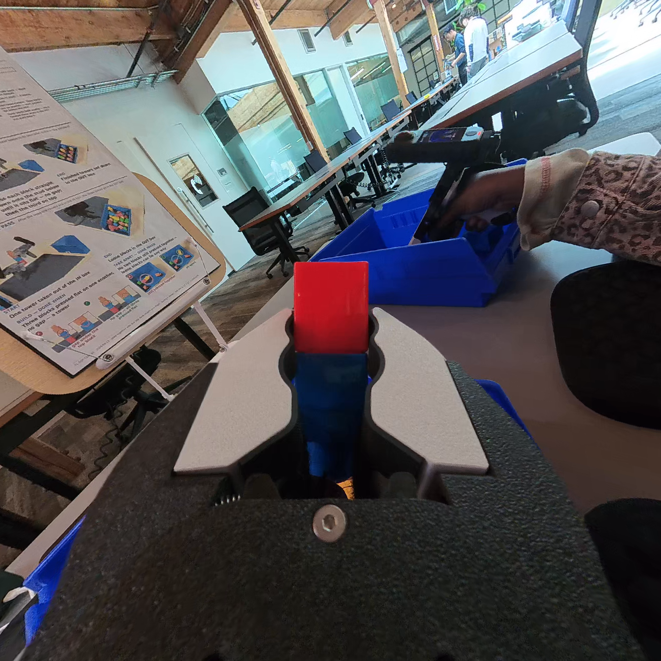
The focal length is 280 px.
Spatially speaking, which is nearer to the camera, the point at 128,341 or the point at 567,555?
the point at 567,555

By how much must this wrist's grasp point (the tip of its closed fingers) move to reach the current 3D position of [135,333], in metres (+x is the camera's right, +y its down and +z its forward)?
(-0.292, 0.013, 0.271)

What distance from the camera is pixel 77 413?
1.722 m

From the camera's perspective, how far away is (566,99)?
1555mm

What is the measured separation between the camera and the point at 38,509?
6.409 feet

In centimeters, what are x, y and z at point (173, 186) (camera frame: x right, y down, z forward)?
(-256.6, -236.3, 453.8)

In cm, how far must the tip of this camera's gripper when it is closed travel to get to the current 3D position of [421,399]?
7.6

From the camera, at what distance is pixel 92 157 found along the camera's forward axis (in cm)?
44.5

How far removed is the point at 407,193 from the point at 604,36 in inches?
157.50

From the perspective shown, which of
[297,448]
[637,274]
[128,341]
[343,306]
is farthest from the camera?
[128,341]

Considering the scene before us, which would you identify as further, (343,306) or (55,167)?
(55,167)

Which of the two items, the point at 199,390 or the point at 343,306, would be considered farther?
the point at 343,306

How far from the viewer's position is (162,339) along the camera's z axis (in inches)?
159.57

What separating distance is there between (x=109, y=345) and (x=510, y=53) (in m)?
4.092

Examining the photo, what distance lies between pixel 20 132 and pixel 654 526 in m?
0.769

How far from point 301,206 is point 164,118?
12.686 feet

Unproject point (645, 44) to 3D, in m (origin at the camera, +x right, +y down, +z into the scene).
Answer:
(3.885, -3.528, 3.422)

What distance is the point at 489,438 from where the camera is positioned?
6.8 centimetres

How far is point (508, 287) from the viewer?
1.150 ft

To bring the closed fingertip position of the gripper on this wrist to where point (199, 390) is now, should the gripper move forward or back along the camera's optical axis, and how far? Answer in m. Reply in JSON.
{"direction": "back", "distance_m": 0.062}

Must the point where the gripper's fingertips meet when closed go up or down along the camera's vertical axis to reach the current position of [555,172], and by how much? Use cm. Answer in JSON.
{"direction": "up", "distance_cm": 15.4}

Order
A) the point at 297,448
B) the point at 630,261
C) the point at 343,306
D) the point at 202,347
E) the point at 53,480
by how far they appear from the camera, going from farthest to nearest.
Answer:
the point at 202,347
the point at 53,480
the point at 630,261
the point at 343,306
the point at 297,448

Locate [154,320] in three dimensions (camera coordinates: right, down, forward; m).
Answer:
(-0.278, -0.015, 0.437)

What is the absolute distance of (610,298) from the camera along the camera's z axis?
0.812 ft

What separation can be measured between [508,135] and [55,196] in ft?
7.154

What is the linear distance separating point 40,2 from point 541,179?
5371 millimetres

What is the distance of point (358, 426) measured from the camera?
0.412 feet
